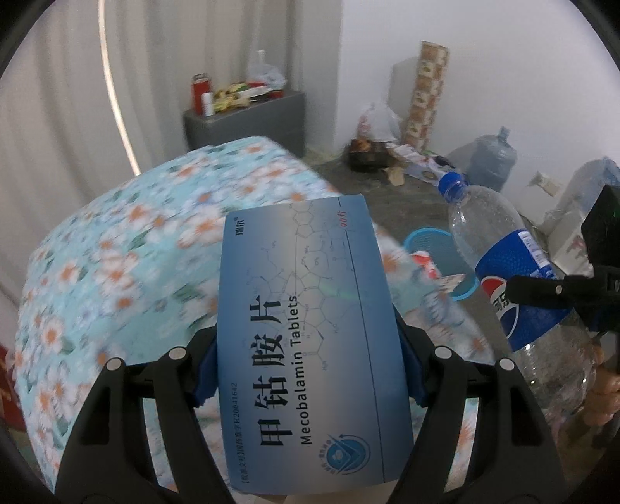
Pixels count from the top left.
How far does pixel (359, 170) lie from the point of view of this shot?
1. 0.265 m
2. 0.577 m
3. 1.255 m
3
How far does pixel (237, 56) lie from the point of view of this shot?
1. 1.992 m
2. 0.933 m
2
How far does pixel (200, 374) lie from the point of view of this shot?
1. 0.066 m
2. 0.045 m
1
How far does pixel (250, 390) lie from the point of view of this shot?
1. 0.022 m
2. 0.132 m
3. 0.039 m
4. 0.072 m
4
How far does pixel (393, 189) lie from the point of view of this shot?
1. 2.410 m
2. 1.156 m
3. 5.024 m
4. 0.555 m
2
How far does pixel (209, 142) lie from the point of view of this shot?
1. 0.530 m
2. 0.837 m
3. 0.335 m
2
